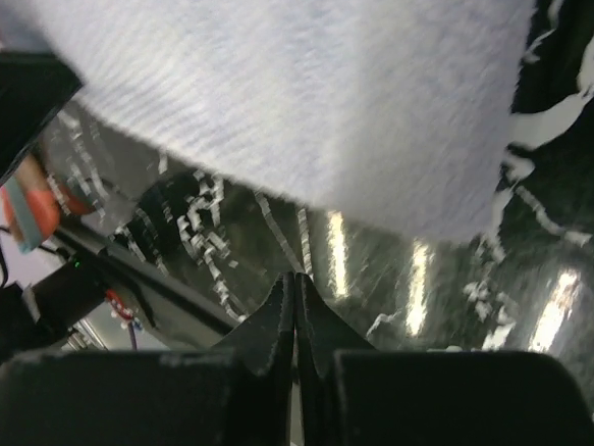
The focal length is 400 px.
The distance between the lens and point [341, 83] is 0.124 m.
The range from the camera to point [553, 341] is 0.129 m.
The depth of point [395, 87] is 0.113 m.
